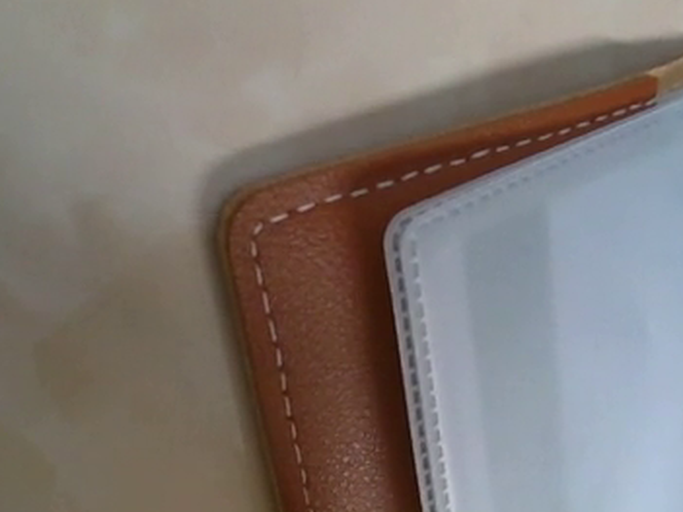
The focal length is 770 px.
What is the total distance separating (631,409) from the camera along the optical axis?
0.100 meters

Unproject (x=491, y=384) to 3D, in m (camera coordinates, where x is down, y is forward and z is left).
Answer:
(0.014, 0.086, -0.017)

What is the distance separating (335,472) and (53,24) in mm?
52

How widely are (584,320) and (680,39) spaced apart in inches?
1.67

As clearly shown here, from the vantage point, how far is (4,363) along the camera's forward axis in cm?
6.5

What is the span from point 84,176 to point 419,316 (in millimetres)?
35

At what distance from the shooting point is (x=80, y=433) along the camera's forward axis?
70 mm

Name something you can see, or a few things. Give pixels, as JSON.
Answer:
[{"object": "clear sleeve", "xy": [563, 400]}]

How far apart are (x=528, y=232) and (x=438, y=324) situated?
14mm

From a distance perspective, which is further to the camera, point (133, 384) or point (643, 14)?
point (643, 14)

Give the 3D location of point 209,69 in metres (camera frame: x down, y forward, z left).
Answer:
(-0.017, 0.071, 0.012)

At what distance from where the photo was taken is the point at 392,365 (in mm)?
81

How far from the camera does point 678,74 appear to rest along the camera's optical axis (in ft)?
0.335

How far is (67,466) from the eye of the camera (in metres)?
0.070

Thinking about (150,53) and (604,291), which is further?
(604,291)

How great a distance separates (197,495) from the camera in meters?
0.079

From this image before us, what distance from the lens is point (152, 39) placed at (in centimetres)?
6.7

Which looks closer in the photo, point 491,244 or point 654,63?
point 491,244
